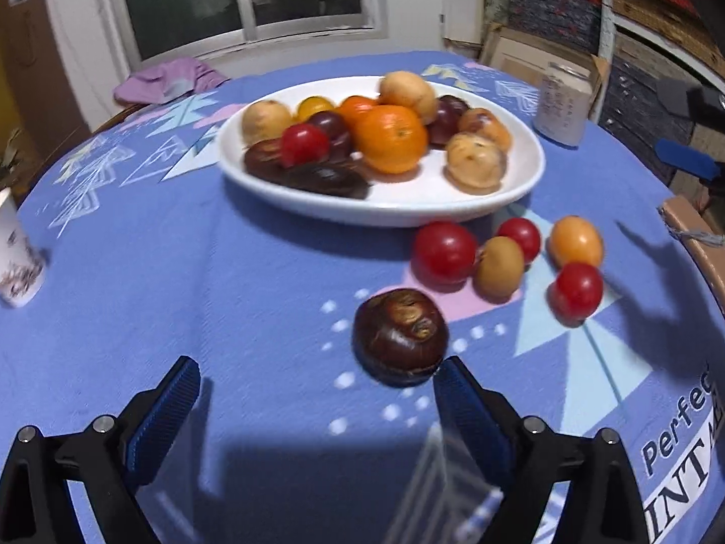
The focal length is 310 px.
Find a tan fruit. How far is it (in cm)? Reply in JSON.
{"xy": [499, 267], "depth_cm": 12.7}
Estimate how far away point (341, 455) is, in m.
0.105
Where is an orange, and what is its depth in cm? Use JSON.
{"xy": [390, 138], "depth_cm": 17.1}
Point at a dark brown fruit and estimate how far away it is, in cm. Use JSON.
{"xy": [401, 337], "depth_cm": 10.9}
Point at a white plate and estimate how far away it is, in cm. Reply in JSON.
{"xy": [373, 211], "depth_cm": 13.5}
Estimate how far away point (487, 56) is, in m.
1.024
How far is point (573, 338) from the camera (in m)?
0.118
